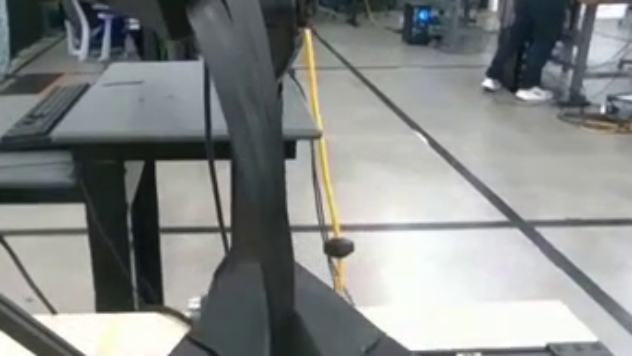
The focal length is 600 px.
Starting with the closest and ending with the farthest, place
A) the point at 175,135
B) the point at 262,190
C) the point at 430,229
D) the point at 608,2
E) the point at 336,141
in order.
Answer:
1. the point at 262,190
2. the point at 175,135
3. the point at 430,229
4. the point at 336,141
5. the point at 608,2

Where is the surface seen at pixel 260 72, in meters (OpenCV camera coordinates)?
(-0.008, -0.016, 0.089)

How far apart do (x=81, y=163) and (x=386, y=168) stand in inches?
110.53

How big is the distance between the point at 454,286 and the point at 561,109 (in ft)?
9.587

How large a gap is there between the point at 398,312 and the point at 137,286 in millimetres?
599

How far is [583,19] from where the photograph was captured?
4.858 m

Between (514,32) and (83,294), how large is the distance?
3.975 meters

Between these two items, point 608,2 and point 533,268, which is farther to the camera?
point 608,2

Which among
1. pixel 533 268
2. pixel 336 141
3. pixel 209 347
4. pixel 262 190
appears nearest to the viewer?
pixel 209 347

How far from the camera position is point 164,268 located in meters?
2.453

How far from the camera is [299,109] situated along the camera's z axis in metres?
1.135

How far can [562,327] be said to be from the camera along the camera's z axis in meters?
0.764

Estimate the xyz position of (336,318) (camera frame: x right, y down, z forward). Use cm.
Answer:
(0.2, 1.9, 8.2)

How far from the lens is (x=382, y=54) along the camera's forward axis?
646.3cm

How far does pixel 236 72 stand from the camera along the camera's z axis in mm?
88

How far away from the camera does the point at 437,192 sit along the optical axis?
3.397 meters

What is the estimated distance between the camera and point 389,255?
272.4 centimetres

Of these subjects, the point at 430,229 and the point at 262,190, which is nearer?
the point at 262,190

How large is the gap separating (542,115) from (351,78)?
64.59 inches

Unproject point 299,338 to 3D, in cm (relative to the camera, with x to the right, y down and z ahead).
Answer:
(-0.2, 2.2, 8.1)

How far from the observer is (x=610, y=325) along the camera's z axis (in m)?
2.344

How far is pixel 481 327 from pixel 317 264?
1.811 m

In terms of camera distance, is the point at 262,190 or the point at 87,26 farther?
the point at 87,26
